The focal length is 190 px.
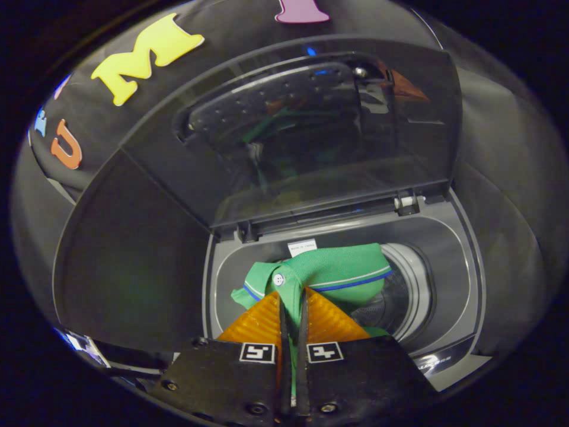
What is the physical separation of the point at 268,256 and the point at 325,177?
6.29 inches

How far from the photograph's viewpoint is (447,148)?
0.15m

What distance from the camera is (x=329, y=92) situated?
0.413 ft

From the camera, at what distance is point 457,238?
0.484 ft

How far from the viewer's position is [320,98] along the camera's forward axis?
13.2cm

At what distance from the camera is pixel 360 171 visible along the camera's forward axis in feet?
0.63

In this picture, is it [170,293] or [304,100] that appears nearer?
[304,100]

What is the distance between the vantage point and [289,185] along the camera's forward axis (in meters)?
0.22

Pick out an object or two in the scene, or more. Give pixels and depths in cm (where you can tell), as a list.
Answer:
- green polo shirt [338,273]: 14.2 cm
- drum [403,296]: 21.8 cm
- lid [290,130]: 16.2 cm
- washing machine [459,296]

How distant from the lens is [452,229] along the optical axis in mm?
156

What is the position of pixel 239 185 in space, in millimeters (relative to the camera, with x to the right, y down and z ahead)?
(-53, -37, 221)

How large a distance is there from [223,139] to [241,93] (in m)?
0.06

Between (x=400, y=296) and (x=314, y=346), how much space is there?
0.786 ft

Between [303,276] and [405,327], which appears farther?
[405,327]

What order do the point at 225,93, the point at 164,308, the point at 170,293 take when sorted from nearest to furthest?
1. the point at 225,93
2. the point at 164,308
3. the point at 170,293

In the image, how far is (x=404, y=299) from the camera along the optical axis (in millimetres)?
214

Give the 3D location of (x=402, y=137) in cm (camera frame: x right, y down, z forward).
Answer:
(12.0, -9.2, 15.5)

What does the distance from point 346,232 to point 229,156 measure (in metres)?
0.17
